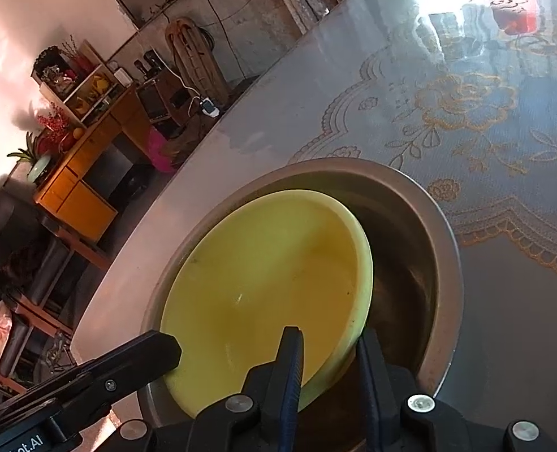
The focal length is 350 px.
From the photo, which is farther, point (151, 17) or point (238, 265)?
point (151, 17)

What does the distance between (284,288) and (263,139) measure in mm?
229

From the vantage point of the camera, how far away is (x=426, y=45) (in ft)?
1.09

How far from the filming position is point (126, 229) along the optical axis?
239.1 centimetres

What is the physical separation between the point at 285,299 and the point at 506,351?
0.12 m

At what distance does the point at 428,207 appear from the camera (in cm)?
13.5

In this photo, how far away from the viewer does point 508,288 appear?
142 mm

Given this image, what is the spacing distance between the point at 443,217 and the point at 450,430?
0.09 meters

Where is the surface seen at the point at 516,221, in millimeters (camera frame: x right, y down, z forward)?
(130, -4, 160)

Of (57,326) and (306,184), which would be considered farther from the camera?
(57,326)

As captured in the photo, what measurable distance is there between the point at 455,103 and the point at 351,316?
222 millimetres

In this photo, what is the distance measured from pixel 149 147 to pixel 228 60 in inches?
42.62

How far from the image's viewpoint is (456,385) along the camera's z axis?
130 mm

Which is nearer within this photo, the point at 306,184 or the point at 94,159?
the point at 306,184

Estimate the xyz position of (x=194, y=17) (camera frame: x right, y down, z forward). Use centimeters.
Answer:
(-47.8, -109.1, 155.8)

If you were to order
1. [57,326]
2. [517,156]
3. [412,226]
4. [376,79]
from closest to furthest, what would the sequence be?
[412,226] → [517,156] → [376,79] → [57,326]

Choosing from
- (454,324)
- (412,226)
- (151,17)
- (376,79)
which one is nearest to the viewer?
(454,324)

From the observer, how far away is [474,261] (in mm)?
162

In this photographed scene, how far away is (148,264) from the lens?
348 mm

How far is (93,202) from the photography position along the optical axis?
2411 millimetres

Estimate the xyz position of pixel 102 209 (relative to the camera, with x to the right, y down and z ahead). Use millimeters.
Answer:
(-1376, -141, 2464)

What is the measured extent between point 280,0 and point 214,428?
154.1 centimetres

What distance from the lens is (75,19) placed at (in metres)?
2.05
